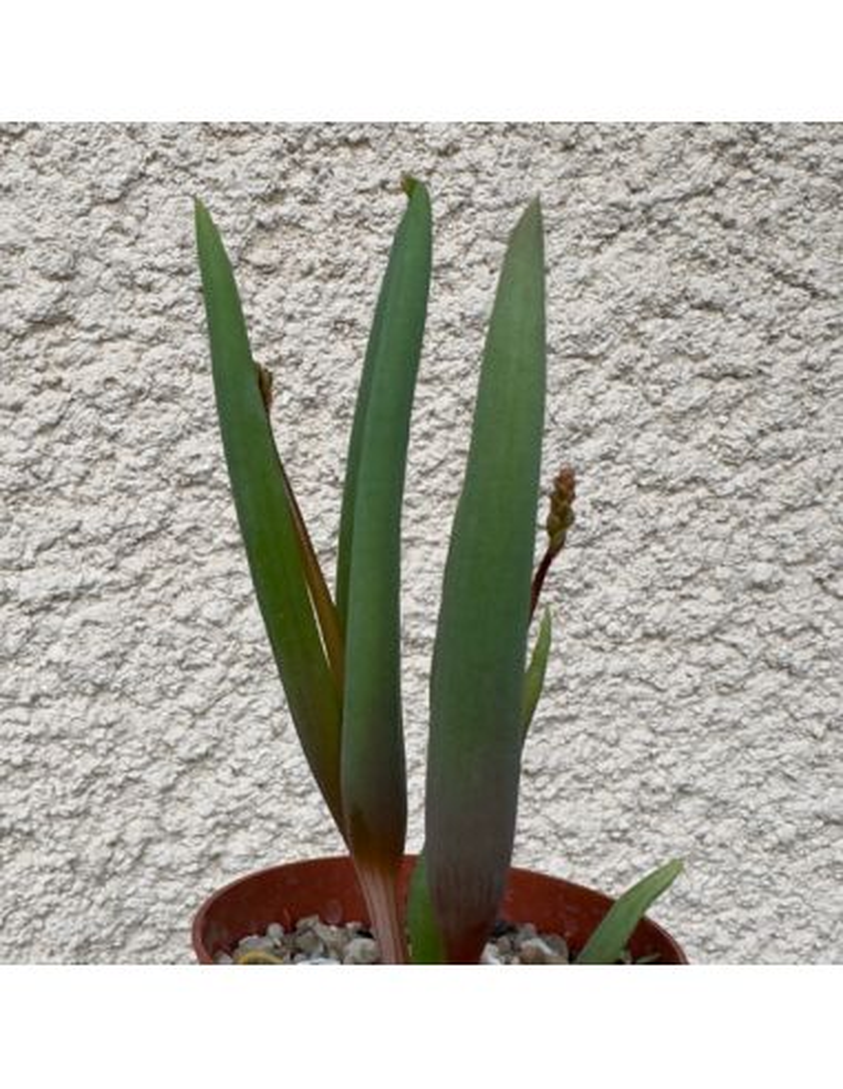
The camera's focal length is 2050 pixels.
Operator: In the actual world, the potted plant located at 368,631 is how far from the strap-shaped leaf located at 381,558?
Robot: 1.5cm.
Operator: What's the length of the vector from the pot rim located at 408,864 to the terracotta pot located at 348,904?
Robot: 1.8cm.
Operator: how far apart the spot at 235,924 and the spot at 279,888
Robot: 1.6cm.
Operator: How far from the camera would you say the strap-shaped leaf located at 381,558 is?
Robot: 40.7cm.
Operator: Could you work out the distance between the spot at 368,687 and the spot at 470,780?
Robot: 2.8cm.
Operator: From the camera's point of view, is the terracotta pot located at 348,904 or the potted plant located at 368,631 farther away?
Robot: The terracotta pot.
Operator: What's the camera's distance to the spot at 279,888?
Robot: 48.6cm.
